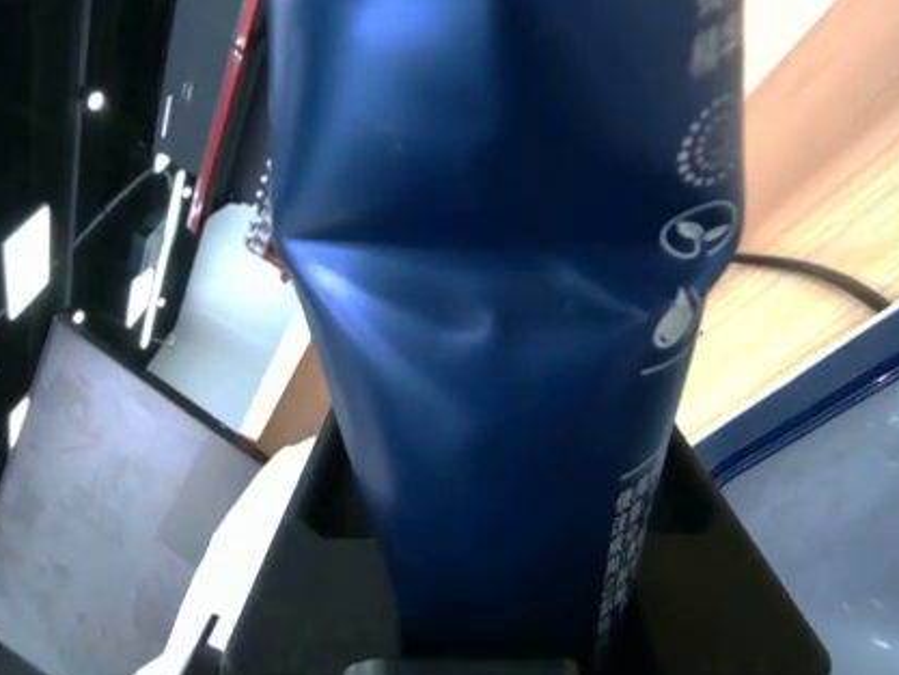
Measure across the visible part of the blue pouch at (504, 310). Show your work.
Actual size ≈ 3.1 cm
Opposite edges: (305, 310), (701, 310)
Size in the image = 701 - 305 = 396 px
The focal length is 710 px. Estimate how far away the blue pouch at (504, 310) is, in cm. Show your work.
Distance = focal length · actual size / size in the image = 710 · 3.1 / 396 = 5.6 cm
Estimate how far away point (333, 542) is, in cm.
7.8
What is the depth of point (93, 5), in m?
2.886
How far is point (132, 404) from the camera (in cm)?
61.0
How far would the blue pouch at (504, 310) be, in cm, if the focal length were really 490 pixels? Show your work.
Distance = focal length · actual size / size in the image = 490 · 3.1 / 396 = 3.8 cm
